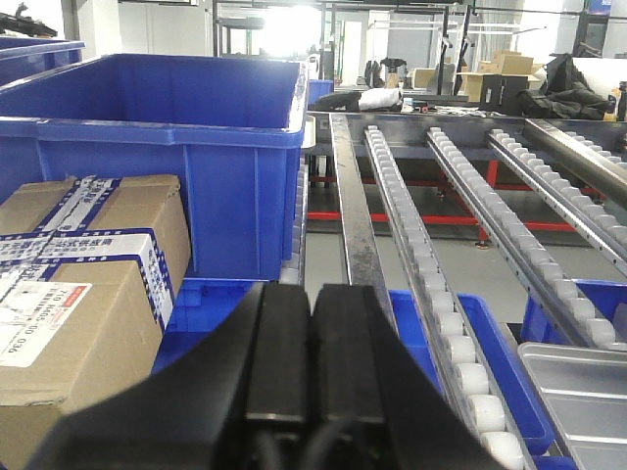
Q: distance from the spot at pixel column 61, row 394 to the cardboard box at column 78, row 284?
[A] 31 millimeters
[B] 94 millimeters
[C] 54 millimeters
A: B
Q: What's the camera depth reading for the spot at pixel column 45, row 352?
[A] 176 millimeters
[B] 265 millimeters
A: B
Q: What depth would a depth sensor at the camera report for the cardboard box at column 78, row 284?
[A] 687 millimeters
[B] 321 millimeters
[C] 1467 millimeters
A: B
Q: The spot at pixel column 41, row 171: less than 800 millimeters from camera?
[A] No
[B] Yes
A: B
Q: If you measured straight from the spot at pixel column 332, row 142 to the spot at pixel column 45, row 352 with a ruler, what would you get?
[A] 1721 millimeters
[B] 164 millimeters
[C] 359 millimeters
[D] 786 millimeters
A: D
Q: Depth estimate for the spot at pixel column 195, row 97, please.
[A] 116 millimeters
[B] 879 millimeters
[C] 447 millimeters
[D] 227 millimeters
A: B
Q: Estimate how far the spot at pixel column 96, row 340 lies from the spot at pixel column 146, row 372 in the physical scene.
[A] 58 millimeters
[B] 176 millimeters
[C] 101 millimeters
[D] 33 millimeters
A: C
